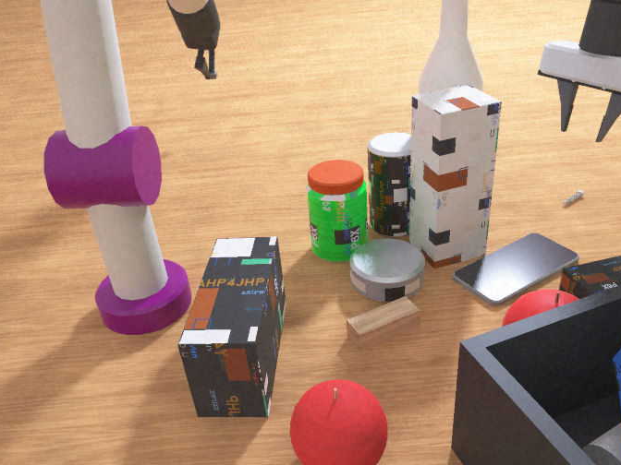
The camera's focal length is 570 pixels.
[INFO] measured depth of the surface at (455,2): 62.8cm
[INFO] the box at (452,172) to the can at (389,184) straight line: 9.9cm
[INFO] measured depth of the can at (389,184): 69.9cm
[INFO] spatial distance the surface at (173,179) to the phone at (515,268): 55.6cm
